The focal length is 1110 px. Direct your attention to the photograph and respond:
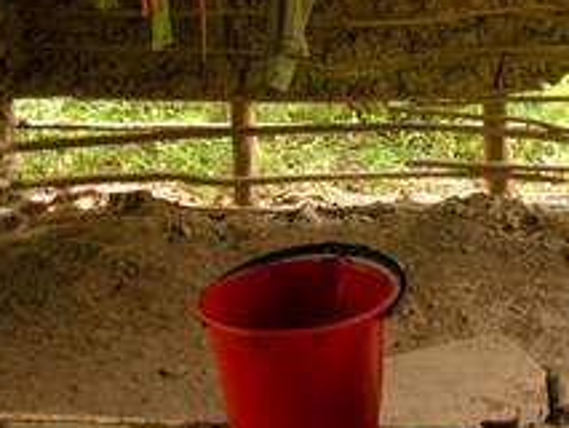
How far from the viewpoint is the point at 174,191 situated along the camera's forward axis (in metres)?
6.17

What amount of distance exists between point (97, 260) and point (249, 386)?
11.7 feet

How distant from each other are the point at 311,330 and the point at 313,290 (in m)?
0.31

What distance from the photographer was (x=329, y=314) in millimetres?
1770

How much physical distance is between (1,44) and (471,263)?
2379mm

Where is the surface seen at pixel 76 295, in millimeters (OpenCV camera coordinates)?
(-858, 334, 4823)

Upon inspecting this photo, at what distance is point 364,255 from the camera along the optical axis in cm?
167

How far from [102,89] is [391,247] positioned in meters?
1.58

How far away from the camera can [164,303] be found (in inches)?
187

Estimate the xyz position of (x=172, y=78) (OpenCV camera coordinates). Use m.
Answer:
(-0.52, -0.64, 5.26)

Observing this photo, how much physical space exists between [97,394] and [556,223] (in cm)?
219

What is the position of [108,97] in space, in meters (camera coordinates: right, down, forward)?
(-0.83, -0.56, 5.40)

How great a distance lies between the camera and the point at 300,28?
459 cm

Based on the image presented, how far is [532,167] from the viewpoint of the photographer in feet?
17.8

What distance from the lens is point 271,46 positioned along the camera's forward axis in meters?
4.62

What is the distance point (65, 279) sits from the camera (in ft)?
16.1

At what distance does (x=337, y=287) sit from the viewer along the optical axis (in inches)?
68.8

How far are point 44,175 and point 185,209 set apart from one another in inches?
50.8
